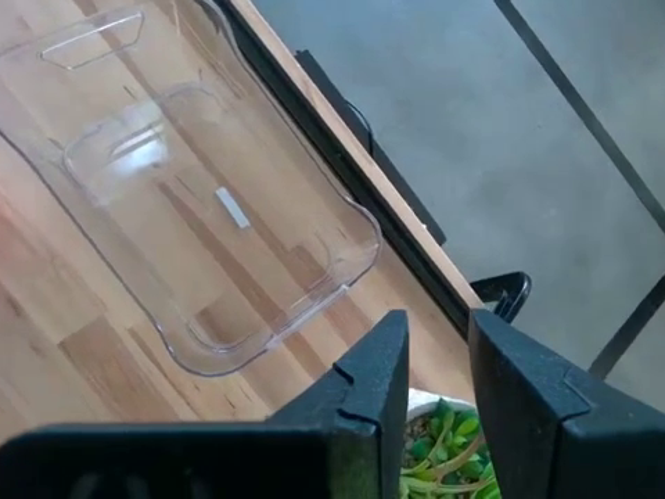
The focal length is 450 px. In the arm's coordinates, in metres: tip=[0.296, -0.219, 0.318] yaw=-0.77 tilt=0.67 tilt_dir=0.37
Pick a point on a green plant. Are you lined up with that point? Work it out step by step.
Green plant: at (449, 466)
Going straight down, the gripper lands at: (301, 352)
Offset right in the image ≈ 0.081 m
Offset up in the image ≈ -0.072 m
Image right, in the arm's axes = (cos(yaw), sin(yaw)) = (cos(-0.77), sin(-0.77)) = (0.718, -0.696)
Image up, in the arm's axes = (-sin(yaw), cos(yaw)) = (0.696, 0.718)
Move = offset right × image right + offset up × image up = 0.081 × (0.718, -0.696) + (-0.072) × (0.696, 0.718) = (0.008, -0.108) m
New position = tip + move = (0.296, -0.219) + (0.008, -0.108) = (0.304, -0.327) m
Distance to move = √(0.008² + (-0.108)²) = 0.108 m
Lined up (within 0.02 m)? 0.108 ≥ 0.02, so no
